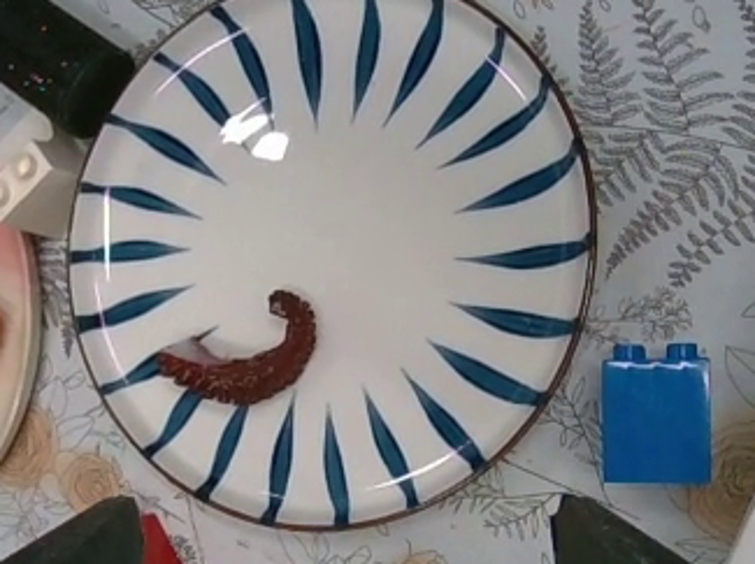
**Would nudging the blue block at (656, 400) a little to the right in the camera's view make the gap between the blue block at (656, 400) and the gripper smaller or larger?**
larger

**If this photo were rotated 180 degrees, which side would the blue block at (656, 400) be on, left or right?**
left

